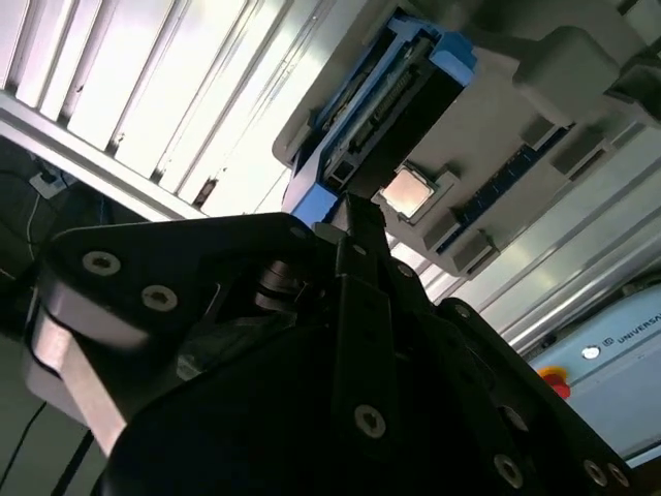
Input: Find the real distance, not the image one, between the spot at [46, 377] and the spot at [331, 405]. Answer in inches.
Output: 2.3
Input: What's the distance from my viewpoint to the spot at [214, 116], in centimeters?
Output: 31.7
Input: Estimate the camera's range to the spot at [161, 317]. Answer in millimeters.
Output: 71
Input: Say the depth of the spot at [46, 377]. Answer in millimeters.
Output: 82
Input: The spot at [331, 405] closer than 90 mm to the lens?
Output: yes
